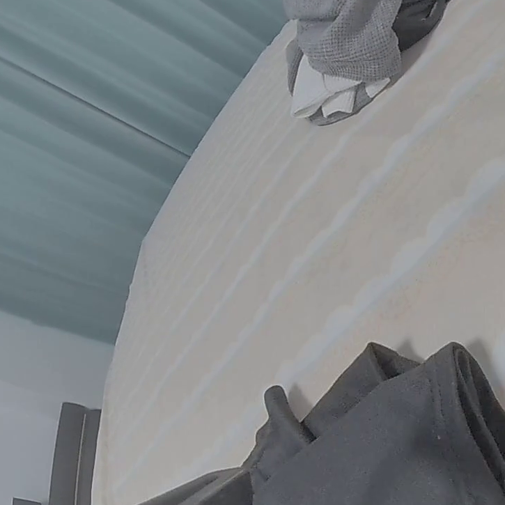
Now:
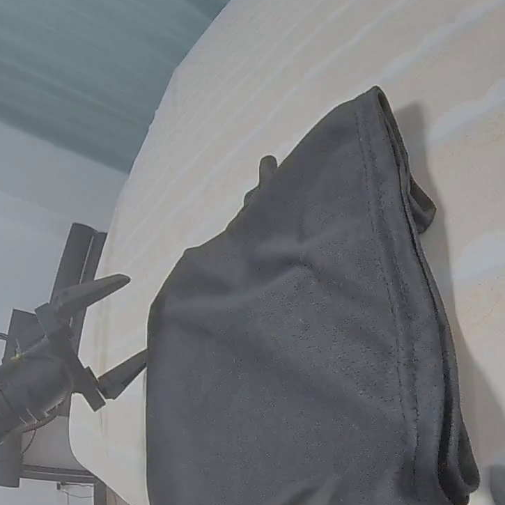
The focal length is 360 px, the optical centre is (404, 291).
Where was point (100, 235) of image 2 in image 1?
[93, 412]
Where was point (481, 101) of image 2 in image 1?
out of view
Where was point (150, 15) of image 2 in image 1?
[110, 188]
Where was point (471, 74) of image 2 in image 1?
out of view
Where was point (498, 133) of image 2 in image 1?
out of view
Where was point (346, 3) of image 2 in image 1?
[313, 173]
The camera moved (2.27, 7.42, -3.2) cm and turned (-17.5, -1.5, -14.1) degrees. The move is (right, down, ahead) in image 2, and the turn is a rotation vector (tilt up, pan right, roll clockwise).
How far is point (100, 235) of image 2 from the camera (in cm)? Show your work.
Match in image 1: (93, 412)
Lens distortion: too large to triangulate
Depth ≈ 193.7 cm
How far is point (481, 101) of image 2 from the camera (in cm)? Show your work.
Match in image 1: out of view, so can't triangulate
Depth ≈ 15.9 cm
